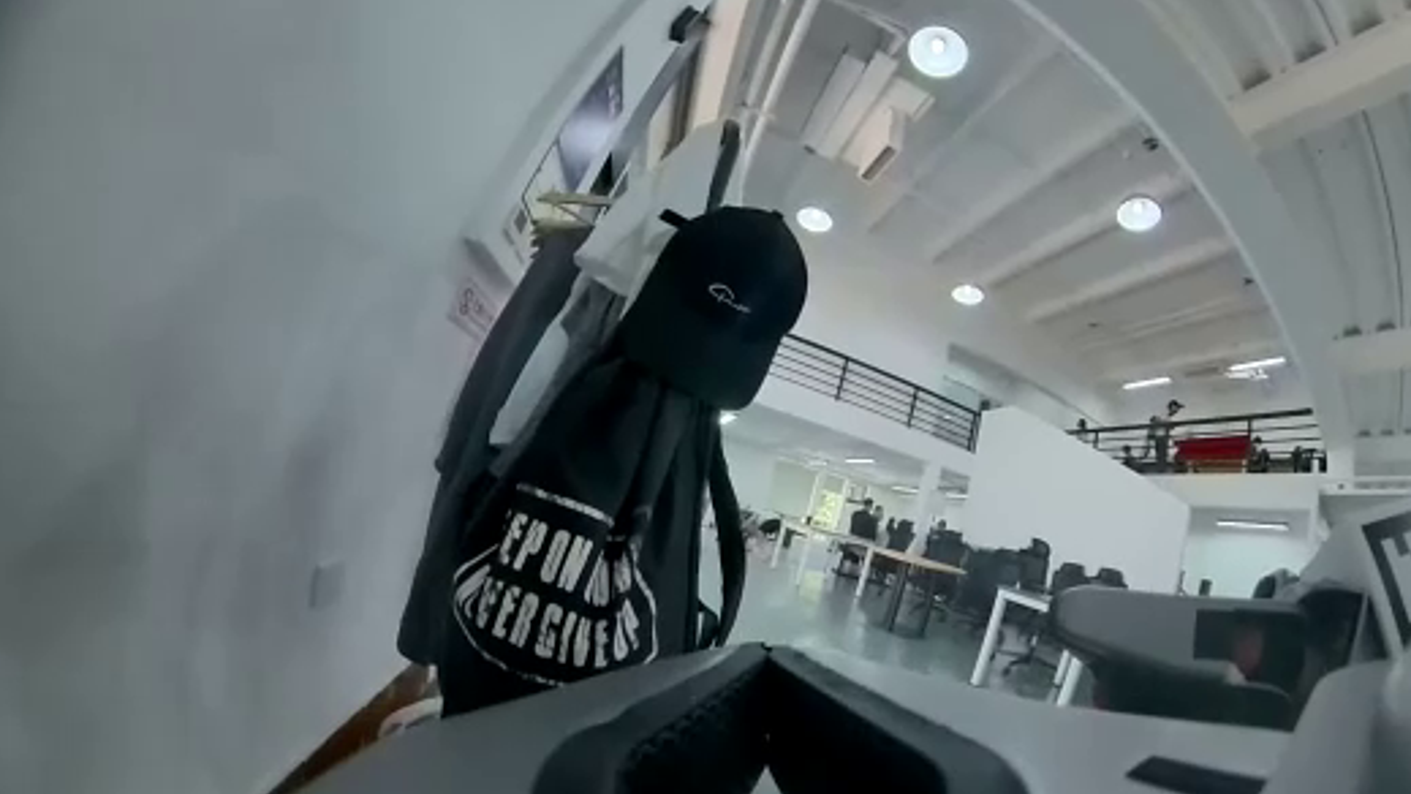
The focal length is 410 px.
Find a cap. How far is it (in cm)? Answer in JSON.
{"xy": [721, 297], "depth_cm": 40.5}
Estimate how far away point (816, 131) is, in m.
4.066
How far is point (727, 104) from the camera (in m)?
3.503
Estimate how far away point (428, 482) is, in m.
0.956
